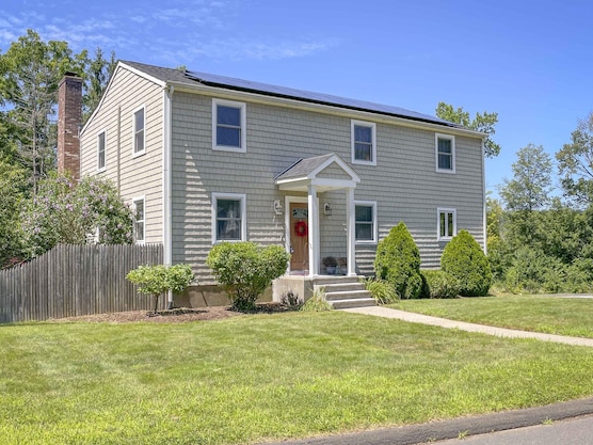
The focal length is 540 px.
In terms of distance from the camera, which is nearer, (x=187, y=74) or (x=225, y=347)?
(x=225, y=347)

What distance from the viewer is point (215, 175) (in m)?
14.9

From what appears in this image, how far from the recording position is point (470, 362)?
7491 millimetres

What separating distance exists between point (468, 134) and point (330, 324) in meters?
12.4

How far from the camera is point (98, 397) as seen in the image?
5.70 meters

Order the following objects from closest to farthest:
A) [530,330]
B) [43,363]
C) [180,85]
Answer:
[43,363] → [530,330] → [180,85]

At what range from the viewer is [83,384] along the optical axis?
6295 mm

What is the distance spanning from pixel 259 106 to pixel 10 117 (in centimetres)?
2611

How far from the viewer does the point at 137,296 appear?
45.2ft

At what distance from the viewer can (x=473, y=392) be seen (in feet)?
19.4

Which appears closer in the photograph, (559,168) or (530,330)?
(530,330)

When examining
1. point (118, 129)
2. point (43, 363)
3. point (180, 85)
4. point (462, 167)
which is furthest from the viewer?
point (462, 167)

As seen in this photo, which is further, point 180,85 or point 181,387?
point 180,85

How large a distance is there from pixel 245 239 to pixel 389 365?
332 inches

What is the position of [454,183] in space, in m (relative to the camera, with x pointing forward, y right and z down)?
(20.25, 5.85, -1.46)

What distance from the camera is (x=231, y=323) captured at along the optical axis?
11187 mm

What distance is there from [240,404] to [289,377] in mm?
1341

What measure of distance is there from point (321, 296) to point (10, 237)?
344 inches

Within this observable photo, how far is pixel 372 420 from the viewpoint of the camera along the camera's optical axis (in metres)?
4.98

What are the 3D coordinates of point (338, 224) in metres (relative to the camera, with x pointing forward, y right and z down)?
(17.15, 1.32, 0.07)

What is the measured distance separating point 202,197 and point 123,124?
4438 millimetres

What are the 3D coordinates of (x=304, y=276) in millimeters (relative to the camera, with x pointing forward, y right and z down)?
(14591, 212, 1455)

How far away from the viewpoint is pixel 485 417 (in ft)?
17.0
